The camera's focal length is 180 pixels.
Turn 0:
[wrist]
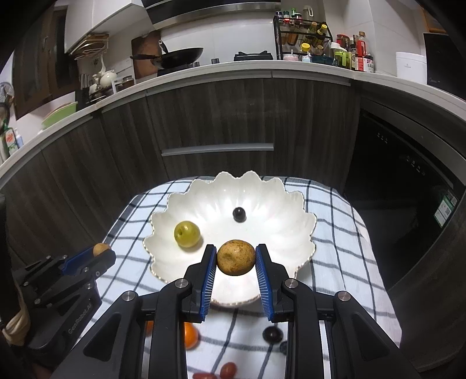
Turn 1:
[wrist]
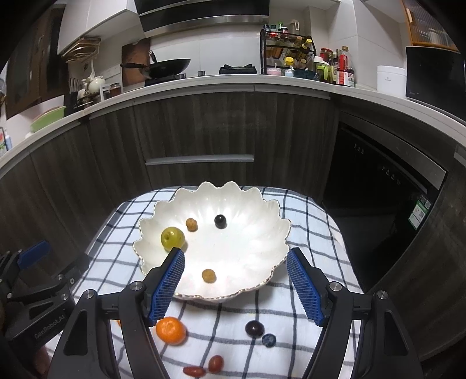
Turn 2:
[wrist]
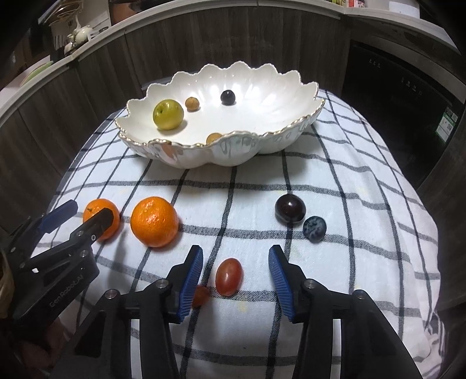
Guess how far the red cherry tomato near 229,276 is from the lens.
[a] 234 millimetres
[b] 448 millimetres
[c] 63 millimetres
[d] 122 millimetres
[d] 122 millimetres
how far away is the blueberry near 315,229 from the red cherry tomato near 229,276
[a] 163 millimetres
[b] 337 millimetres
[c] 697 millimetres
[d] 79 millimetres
[d] 79 millimetres
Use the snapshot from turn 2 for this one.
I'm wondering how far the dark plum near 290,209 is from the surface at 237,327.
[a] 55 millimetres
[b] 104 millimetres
[b] 104 millimetres
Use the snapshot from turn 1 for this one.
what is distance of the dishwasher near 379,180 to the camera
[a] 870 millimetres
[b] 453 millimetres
[b] 453 millimetres
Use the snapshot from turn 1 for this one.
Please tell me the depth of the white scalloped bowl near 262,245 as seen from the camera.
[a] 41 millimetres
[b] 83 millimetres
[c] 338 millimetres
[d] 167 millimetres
[c] 338 millimetres
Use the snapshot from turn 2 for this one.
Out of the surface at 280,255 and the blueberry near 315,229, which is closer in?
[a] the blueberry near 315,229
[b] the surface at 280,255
[b] the surface at 280,255
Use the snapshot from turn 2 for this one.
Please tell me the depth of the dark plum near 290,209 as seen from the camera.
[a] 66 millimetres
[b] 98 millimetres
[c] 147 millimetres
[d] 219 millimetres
[c] 147 millimetres
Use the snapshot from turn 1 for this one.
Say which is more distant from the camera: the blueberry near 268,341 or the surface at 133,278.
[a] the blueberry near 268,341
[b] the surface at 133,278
[b] the surface at 133,278
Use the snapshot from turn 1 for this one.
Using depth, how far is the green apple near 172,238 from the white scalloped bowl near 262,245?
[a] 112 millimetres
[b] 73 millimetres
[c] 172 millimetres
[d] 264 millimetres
[c] 172 millimetres
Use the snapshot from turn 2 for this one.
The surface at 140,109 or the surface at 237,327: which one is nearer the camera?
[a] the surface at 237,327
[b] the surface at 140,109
[a] the surface at 237,327
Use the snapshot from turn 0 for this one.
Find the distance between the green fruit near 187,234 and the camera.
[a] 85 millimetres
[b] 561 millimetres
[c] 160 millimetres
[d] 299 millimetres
[d] 299 millimetres
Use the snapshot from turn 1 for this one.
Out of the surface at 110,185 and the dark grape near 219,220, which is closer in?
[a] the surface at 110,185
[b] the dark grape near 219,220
[b] the dark grape near 219,220
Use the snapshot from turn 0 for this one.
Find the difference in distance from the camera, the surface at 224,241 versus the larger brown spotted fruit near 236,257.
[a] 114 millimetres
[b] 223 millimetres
[b] 223 millimetres
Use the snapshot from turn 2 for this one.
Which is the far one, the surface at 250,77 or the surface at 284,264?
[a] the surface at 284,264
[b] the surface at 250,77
[b] the surface at 250,77
